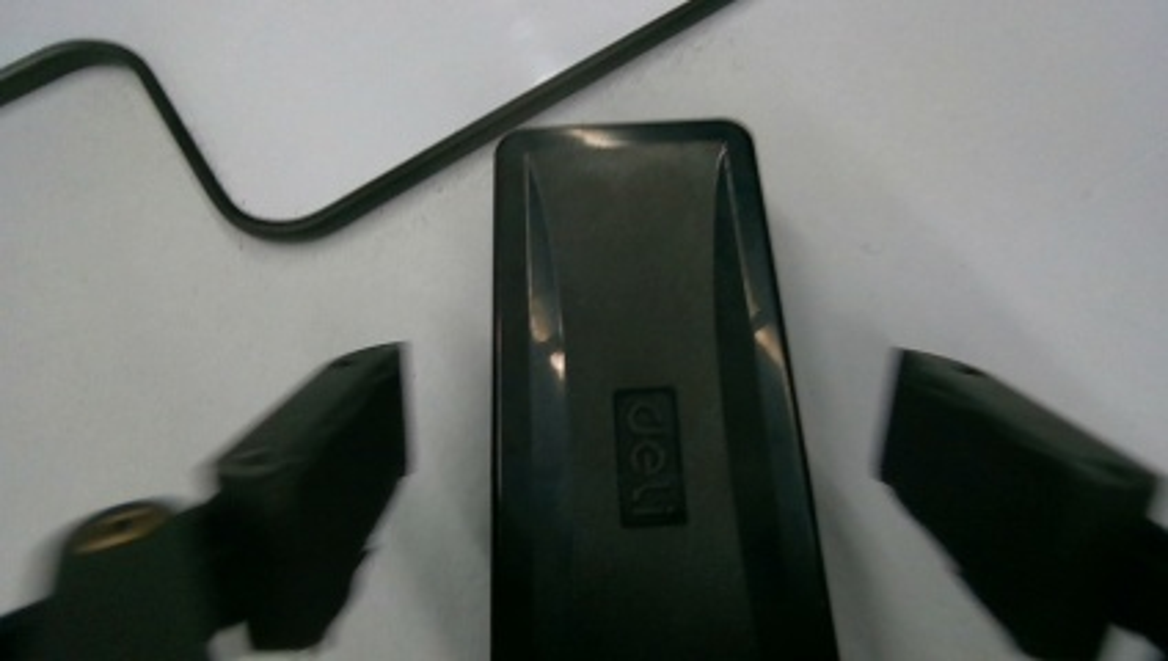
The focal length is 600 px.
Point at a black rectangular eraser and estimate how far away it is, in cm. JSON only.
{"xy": [659, 565], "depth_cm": 8.6}
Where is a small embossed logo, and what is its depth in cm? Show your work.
Location: (651, 483)
Edges: (642, 389), (654, 524)
Apparent size = sqrt((654 - 642)^2 + (524 - 389)^2) = 136 px
True size: about 2.0 cm
Depth = focal length * true size / apparent size = 600 * 2.0 / 136 = 8.8 cm
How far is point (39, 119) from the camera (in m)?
0.148
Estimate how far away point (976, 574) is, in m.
0.070
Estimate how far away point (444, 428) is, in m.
0.120
